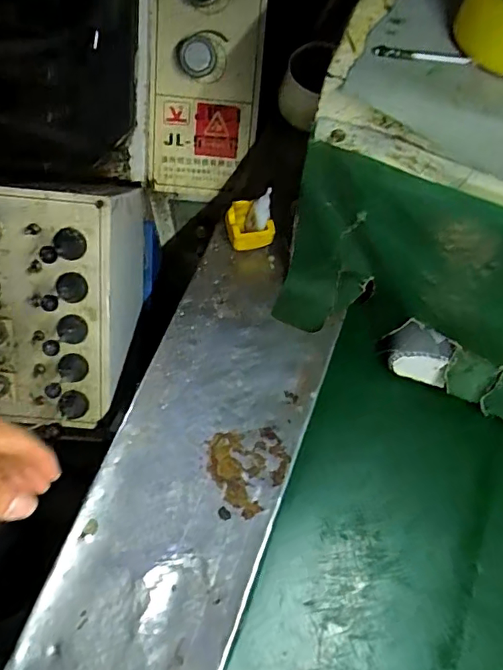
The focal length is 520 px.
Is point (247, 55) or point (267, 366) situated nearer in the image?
point (267, 366)

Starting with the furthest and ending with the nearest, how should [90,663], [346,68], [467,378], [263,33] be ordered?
1. [263,33]
2. [467,378]
3. [90,663]
4. [346,68]

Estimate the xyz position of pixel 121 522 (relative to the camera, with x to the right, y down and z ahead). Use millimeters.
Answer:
(-160, 230, 633)

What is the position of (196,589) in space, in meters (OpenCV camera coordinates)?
(-0.065, 0.298, 0.604)

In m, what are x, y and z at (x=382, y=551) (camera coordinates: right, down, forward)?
(0.170, 0.281, 0.668)

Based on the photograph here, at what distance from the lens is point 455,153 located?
466 millimetres

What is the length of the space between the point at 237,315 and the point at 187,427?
17.0 cm

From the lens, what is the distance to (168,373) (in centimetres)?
69.7

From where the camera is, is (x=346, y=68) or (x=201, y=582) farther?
(x=201, y=582)

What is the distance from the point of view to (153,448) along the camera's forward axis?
66.8 cm

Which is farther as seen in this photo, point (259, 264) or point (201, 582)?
point (259, 264)

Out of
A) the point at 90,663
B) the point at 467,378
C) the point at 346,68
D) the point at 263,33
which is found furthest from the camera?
the point at 263,33

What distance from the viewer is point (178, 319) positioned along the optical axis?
28.42 inches

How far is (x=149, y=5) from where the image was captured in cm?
78.6

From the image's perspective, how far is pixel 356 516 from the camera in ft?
2.236

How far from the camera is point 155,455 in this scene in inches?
26.18

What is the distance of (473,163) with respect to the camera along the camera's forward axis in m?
0.466

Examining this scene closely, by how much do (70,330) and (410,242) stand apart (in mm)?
450

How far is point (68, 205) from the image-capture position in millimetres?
668

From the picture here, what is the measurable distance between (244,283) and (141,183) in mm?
285

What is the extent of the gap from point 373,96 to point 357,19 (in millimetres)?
76

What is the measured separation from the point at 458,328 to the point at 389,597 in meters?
0.349

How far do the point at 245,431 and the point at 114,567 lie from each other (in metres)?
0.225
